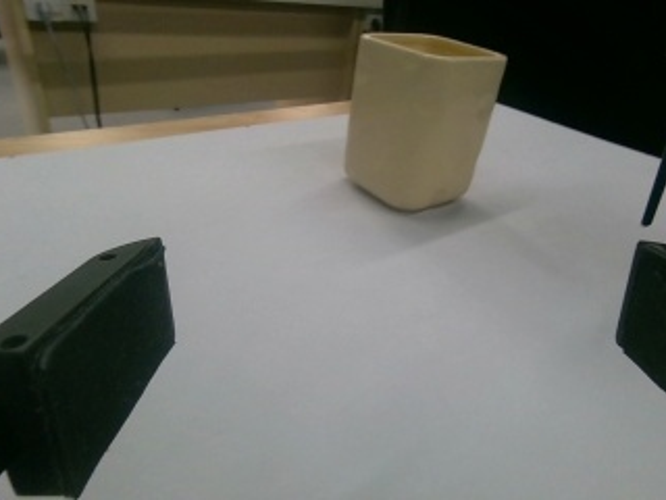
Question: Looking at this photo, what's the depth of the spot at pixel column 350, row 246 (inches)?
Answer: 11.5 inches

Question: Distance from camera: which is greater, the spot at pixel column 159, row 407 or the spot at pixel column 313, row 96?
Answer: The spot at pixel column 313, row 96

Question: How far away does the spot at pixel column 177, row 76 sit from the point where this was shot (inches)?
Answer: 60.7 inches

